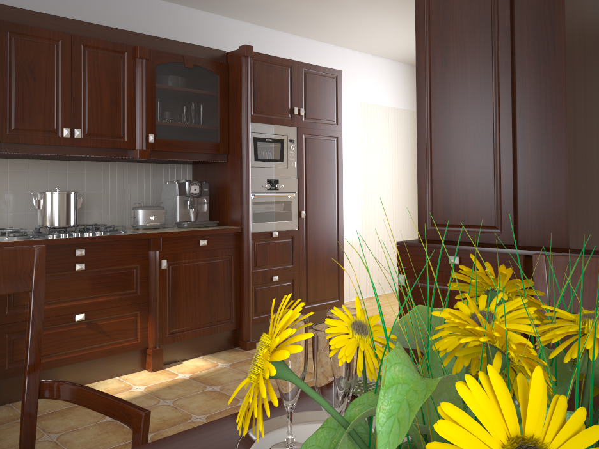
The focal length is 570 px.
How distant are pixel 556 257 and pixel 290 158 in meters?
3.33

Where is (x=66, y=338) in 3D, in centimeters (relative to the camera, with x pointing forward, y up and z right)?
(305, -60, -123)

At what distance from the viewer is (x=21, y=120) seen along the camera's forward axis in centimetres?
293

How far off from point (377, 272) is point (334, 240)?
147cm

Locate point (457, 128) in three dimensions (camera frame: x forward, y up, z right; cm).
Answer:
(269, 46, 76)

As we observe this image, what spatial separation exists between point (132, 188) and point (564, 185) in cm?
273

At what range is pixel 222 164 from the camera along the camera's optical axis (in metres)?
3.95

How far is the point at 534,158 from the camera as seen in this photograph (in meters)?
2.46

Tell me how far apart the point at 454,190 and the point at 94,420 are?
200cm

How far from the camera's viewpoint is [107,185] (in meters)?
3.76

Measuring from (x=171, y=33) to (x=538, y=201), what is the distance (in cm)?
285

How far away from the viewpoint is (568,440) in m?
0.23

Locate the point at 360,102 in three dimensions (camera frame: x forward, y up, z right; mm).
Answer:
(5565, 1220, 609)

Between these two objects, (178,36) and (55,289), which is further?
(178,36)

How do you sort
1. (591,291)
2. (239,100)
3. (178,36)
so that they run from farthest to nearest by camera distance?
(178,36)
(239,100)
(591,291)

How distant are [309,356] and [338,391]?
3.17 meters

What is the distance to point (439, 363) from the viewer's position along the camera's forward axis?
1.35 ft

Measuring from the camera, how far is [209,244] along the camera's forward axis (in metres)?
3.66

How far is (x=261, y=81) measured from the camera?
3.91 metres

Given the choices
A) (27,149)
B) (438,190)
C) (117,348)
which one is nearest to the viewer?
(438,190)

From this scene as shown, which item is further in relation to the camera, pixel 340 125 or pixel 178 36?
pixel 340 125

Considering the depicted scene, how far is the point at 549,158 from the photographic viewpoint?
7.91 ft
